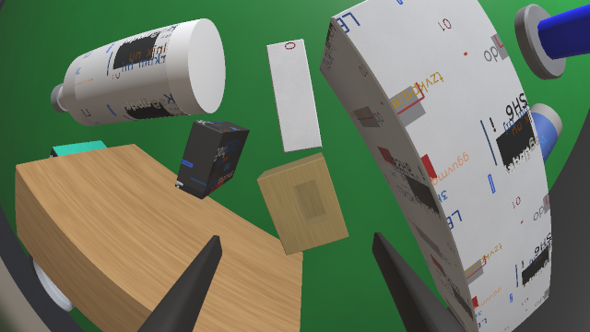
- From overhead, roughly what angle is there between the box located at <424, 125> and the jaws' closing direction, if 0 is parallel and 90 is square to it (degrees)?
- 58 deg
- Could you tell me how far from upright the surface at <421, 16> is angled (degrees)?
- 90 deg
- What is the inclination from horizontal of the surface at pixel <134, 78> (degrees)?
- 16 deg
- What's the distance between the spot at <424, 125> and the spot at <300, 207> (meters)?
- 0.106 m
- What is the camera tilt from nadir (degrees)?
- 10 deg
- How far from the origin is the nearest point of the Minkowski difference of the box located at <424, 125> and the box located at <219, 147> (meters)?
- 0.072 m
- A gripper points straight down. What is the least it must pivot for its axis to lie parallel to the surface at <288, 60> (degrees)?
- 90 deg
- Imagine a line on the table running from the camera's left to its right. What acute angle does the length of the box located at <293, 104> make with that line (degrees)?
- 80 deg
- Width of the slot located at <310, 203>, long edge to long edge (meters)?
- 0.016 m
